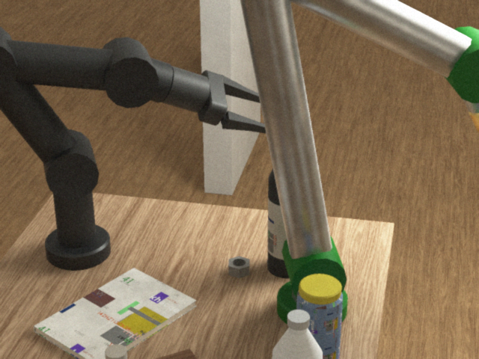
What depth would a depth sensor at the camera report for the point at x=192, y=302, in meters? 1.68m
What depth would a depth sensor at the camera report for the jar at x=322, y=311, in meters? 1.46m
What depth would a depth sensor at the camera report for the nut at x=239, y=267, in meters? 1.76m
What depth would a depth sensor at the camera report for the book at x=115, y=315, in meters? 1.64m
What depth would a depth sensor at the camera report for the point at x=236, y=155, in meters? 3.49m
What depth would a depth sensor at the camera report for the point at x=27, y=150, in meters? 3.80m
Depth reading at the point at x=16, y=152, in meters? 3.79m
